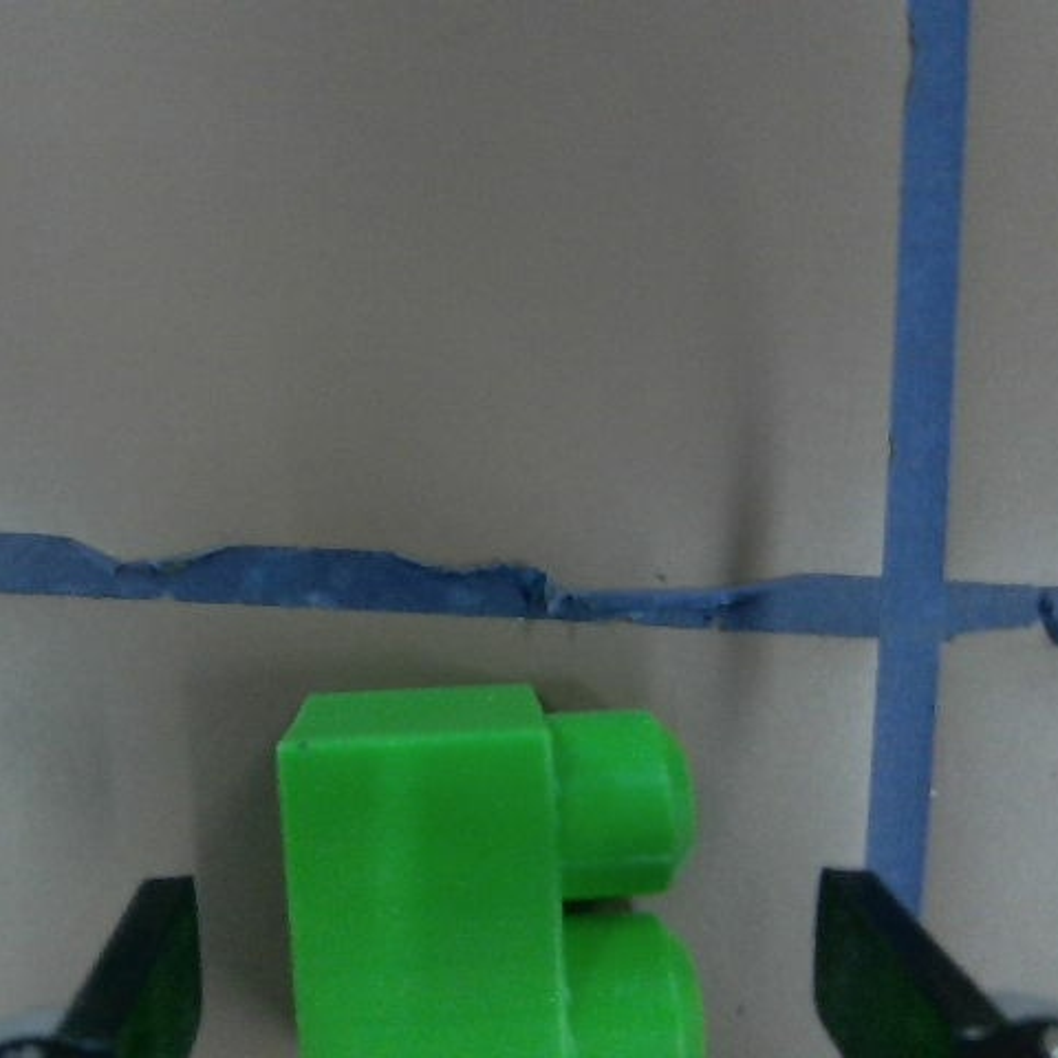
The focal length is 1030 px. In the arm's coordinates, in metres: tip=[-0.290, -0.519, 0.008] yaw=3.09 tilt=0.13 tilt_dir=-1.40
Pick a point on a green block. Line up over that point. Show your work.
Green block: pixel (448, 814)
Going straight down, the gripper lands at: (500, 897)
Error right in the image ≈ -0.008 m
Error up in the image ≈ 0.019 m
Image right, in the arm's axes = (cos(yaw), sin(yaw)) = (cos(3.09), sin(3.09)) = (-0.999, 0.052)
Image up, in the arm's axes = (-sin(yaw), cos(yaw)) = (-0.052, -0.999)
Move = error right · image right + error up · image up = -0.008 · (-0.999, 0.052) + 0.019 · (-0.052, -0.999) = (0.007, -0.019) m
Target = tip + move = (-0.290, -0.519) + (0.007, -0.019) = (-0.283, -0.538) m
Length of the move = √(0.007² + (-0.019)²) = 0.02025 m
Lined up before the move (within 0.02 m)? 0.02025 ≥ 0.02, so no
